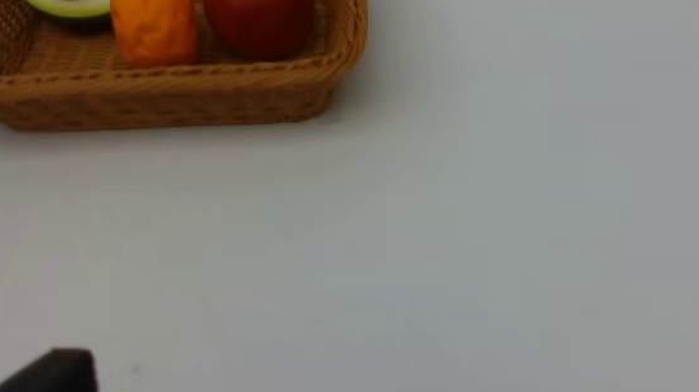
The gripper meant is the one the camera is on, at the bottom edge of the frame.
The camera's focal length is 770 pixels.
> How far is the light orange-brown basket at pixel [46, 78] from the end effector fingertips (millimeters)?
I estimate 448 millimetres.
